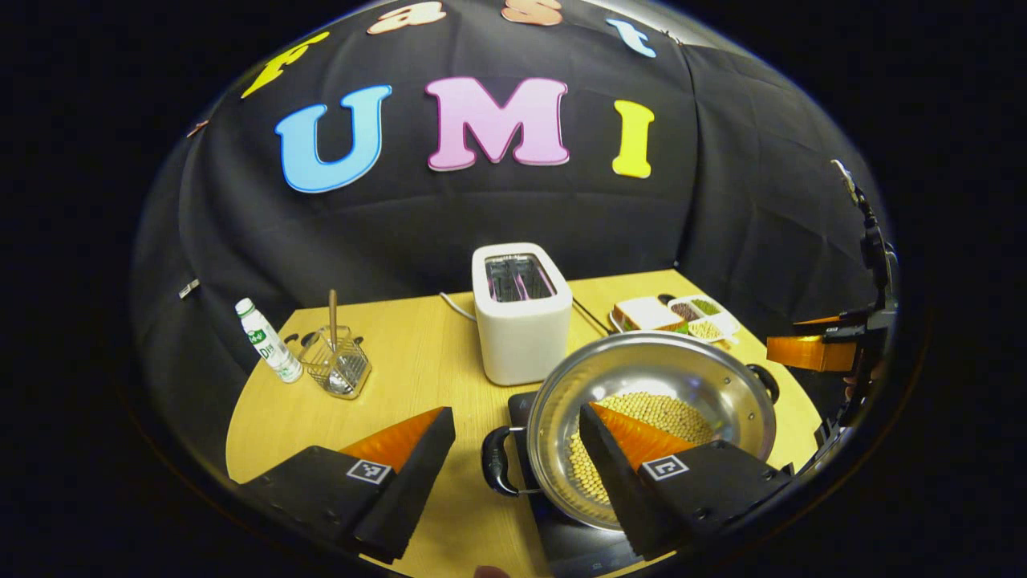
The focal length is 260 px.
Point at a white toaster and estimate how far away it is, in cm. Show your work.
Pixel: (511, 318)
Endpoints: (477, 318), (571, 306)
Size in pixels = sqrt((571 - 477)^2 + (318 - 306)^2) = 95 px
True size: about 11.6 cm
Depth = focal length * true size / size in pixels = 260 * 11.6 / 95 = 31.7 cm
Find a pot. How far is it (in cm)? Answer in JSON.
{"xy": [654, 362], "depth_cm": 26.3}
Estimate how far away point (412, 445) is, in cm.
9.0
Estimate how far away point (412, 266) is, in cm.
68.5
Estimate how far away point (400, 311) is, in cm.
57.8
